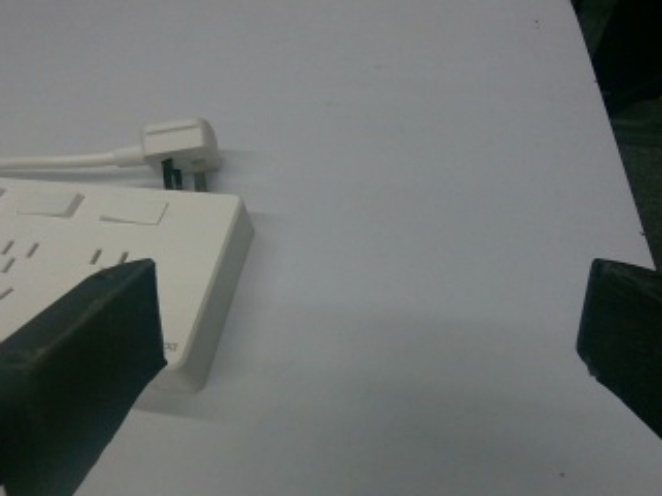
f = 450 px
[INFO] camera range to the plug at (178, 145) (millimetres): 224
[INFO] pixel (551, 354) depth from viewpoint (millimetres): 181
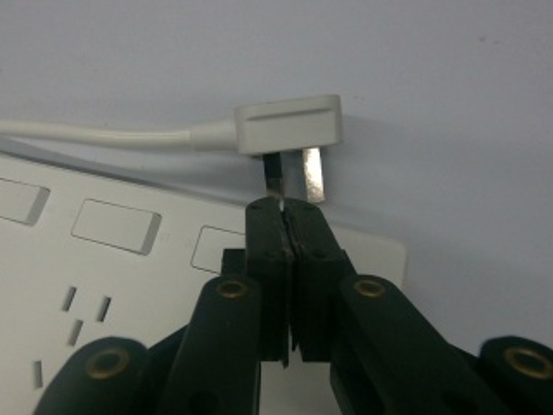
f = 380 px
[INFO] camera range to the white power strip at (37, 286) (millimetres): 117
[INFO] the white plug at (291, 125) depth from viewpoint (millimetres): 121
